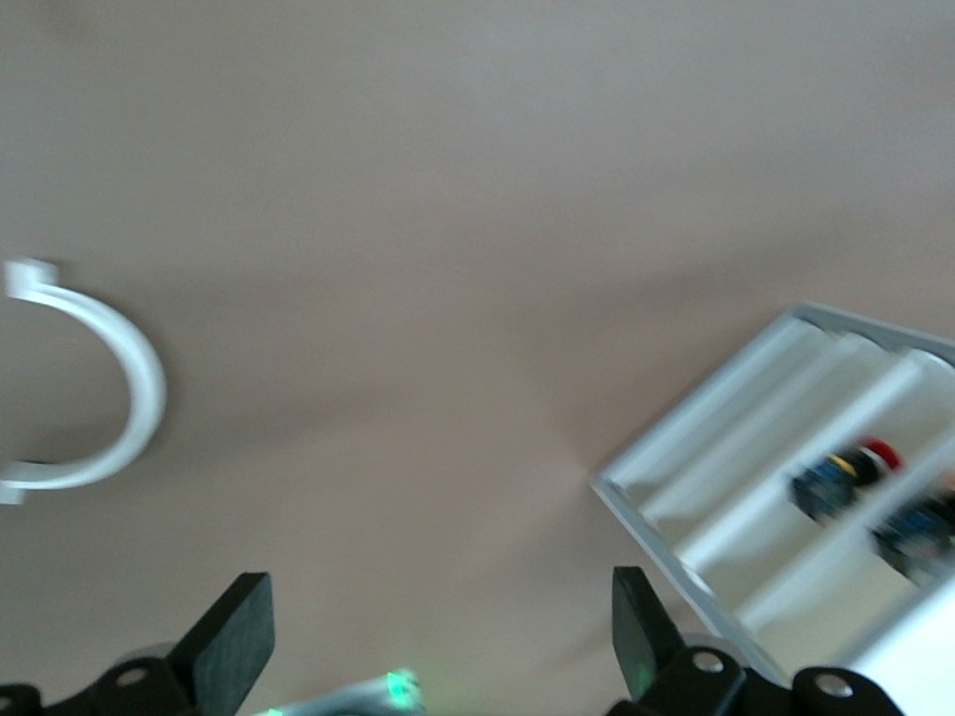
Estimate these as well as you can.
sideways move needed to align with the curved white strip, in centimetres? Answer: left 31.2 cm
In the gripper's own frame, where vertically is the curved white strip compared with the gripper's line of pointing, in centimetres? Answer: up 10.1 cm
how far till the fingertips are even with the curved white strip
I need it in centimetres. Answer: 25.5 cm
